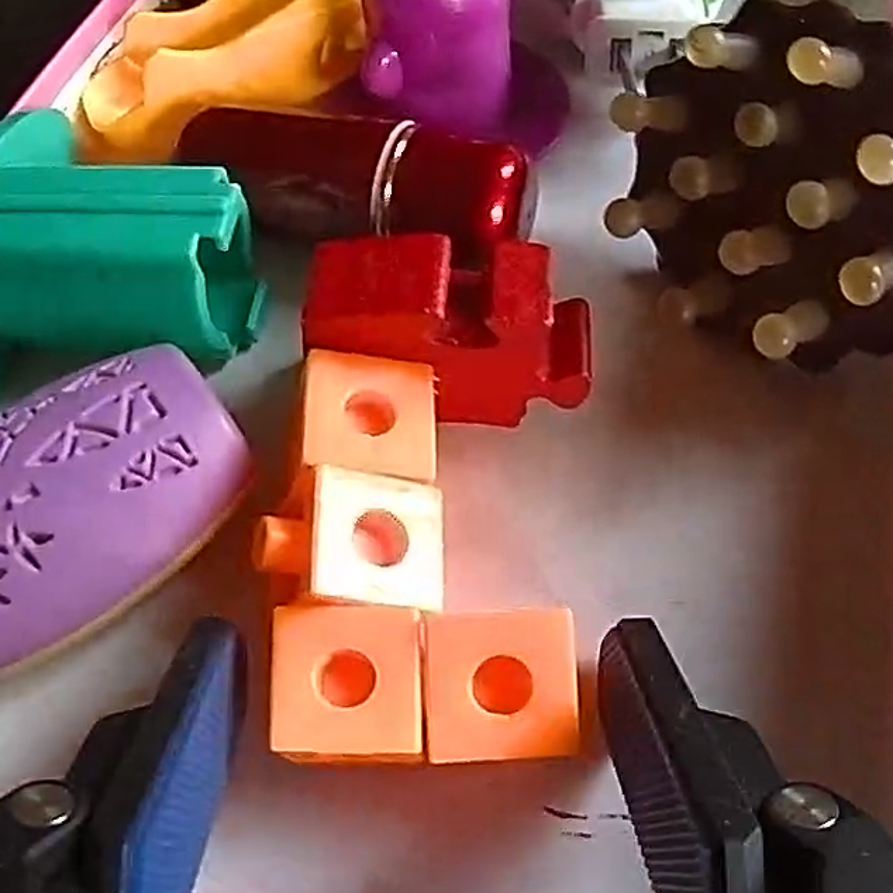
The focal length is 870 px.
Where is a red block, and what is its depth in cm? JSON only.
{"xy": [492, 331], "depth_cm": 12.8}
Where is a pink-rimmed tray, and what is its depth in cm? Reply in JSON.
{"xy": [804, 534], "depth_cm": 13.3}
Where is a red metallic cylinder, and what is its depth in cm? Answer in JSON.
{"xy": [311, 172], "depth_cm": 15.2}
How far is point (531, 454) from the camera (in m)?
0.146
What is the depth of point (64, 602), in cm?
11.5
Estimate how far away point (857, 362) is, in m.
0.148
